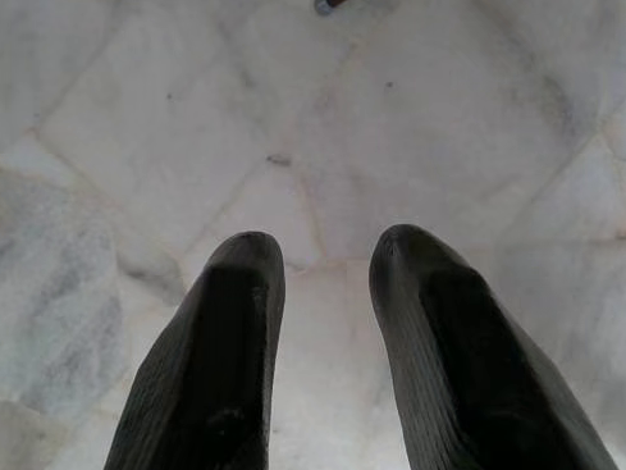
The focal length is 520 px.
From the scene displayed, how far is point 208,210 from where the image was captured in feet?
2.460

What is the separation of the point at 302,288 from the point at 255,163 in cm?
19.2

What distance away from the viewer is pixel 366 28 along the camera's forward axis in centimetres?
74.0

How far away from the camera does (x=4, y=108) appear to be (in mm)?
824

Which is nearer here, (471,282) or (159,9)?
(471,282)

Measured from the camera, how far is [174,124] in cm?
77.8

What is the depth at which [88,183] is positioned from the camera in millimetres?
789

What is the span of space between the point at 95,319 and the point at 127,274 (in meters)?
0.082

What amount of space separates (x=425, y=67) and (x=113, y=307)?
56.4 centimetres

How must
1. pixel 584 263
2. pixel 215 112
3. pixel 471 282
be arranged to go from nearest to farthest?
pixel 471 282 < pixel 584 263 < pixel 215 112

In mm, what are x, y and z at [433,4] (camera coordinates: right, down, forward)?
(169, -324, 728)

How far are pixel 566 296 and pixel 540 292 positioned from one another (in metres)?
0.030

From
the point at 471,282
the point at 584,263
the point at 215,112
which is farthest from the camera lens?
the point at 215,112

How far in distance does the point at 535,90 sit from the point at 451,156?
140 millimetres

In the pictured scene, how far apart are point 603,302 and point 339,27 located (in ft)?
1.659

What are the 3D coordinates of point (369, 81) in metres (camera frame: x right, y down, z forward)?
(0.078, -0.216, 0.731)

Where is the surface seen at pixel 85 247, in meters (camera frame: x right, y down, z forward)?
(-0.346, 0.020, 0.776)

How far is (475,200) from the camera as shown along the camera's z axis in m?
0.690

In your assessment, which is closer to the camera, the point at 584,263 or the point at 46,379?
the point at 584,263

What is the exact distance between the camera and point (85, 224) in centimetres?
78.1

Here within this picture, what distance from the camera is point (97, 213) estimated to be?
779 millimetres

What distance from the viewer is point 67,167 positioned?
79.8cm

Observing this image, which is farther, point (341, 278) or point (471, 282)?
point (341, 278)
